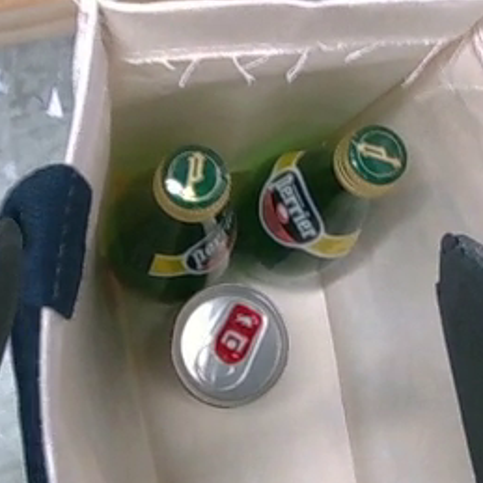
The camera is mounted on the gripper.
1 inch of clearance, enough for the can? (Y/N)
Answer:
N
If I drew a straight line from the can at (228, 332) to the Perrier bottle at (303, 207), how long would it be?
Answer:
about 2.6 inches
